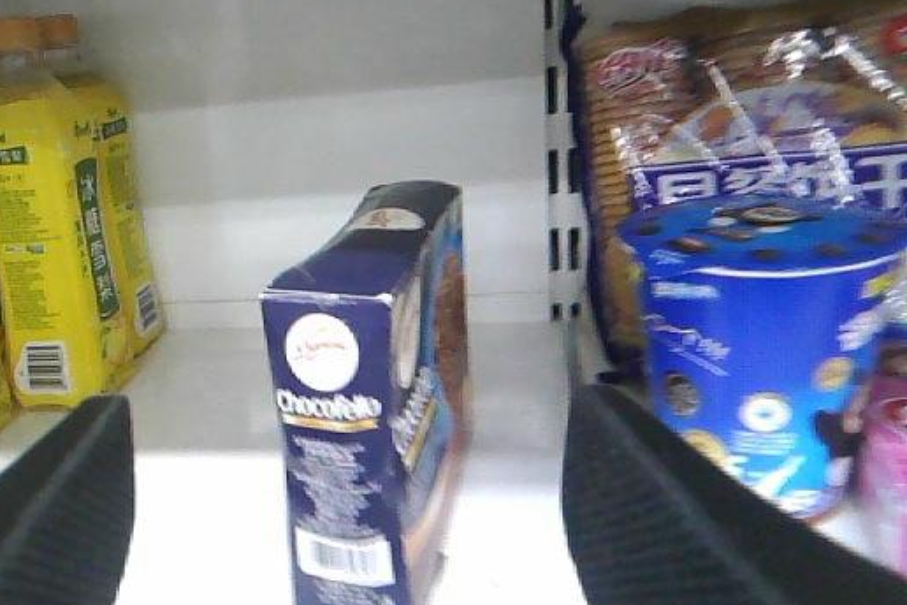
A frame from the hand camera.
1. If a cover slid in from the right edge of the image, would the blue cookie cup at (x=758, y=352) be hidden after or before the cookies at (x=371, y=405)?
before
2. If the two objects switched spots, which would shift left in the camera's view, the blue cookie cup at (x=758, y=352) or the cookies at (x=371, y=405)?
the blue cookie cup
